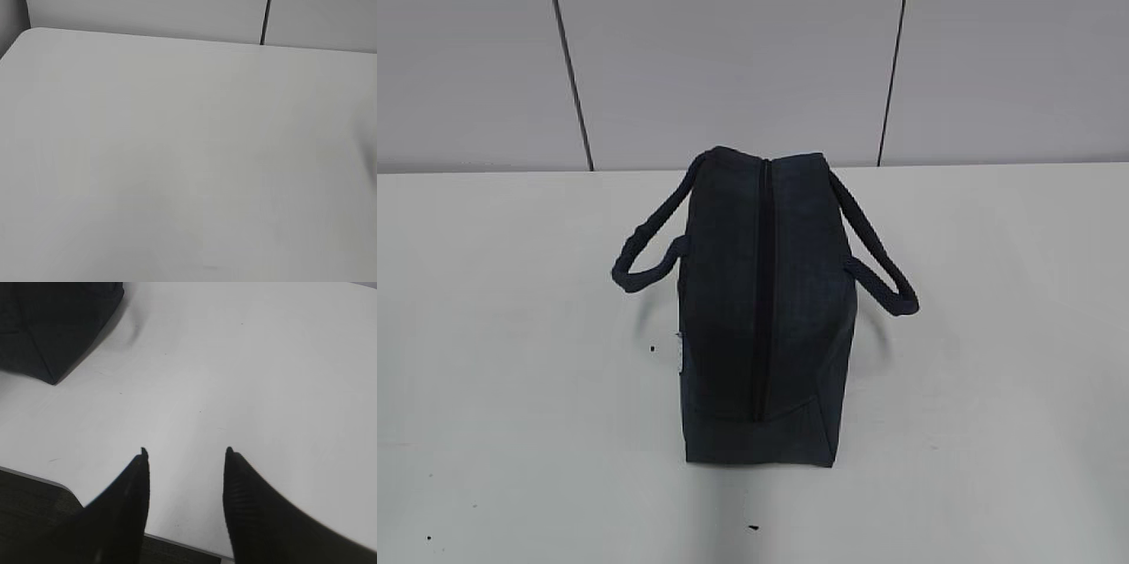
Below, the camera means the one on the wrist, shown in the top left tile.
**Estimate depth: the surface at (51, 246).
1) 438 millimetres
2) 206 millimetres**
1

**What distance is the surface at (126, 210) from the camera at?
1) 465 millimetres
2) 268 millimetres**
1

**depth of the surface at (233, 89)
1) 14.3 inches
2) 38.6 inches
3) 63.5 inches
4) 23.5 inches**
4

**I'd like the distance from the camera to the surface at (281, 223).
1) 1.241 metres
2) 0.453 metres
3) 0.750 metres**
2

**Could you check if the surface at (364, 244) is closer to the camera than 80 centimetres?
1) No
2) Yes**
2

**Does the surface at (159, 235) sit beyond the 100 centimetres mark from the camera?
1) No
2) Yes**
1

